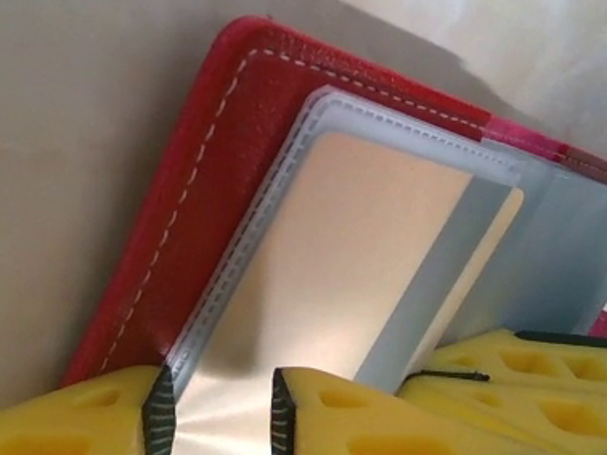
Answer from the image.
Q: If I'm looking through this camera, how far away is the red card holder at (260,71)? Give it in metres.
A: 0.075
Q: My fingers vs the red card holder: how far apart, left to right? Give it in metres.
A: right 0.005
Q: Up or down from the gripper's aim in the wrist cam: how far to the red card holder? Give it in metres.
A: up 0.049
